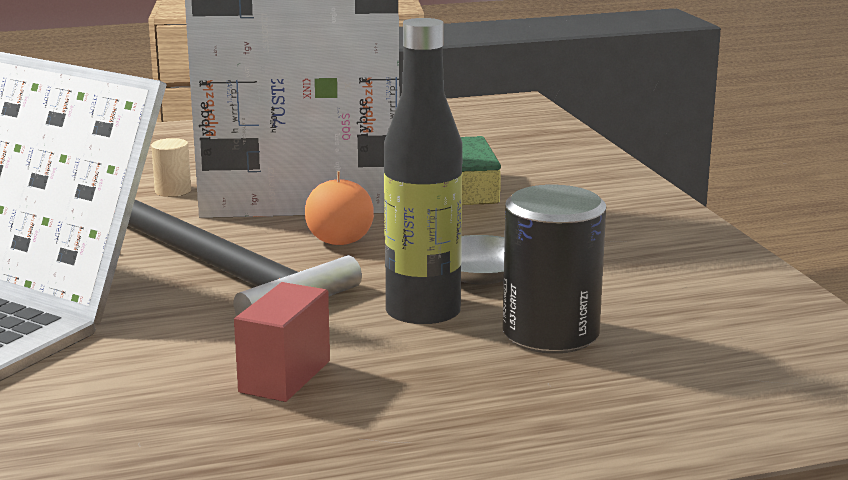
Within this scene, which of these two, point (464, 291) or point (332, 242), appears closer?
point (464, 291)

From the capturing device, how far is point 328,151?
1.260m

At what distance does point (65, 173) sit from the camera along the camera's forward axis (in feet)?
3.519

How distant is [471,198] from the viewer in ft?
4.280

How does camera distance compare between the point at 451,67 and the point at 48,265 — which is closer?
the point at 48,265

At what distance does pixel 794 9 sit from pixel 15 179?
16.855 feet

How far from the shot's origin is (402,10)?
2.698 meters

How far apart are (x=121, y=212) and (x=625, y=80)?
1507 millimetres

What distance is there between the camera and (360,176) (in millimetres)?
1271

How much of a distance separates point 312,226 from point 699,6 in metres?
4.916

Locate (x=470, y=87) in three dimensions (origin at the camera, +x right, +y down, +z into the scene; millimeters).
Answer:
(80, -261, 2319)

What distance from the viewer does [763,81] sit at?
4.661 meters

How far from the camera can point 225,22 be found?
1.209 metres

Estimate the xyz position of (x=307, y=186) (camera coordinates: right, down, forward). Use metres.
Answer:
(-0.109, -0.050, 1.271)

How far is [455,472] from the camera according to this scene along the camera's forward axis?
2.791ft

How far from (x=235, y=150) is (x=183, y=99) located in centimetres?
146.6

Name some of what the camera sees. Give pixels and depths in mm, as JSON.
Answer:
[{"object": "can", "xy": [553, 268], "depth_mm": 978}, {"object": "hammer", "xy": [241, 258], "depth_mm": 1121}]
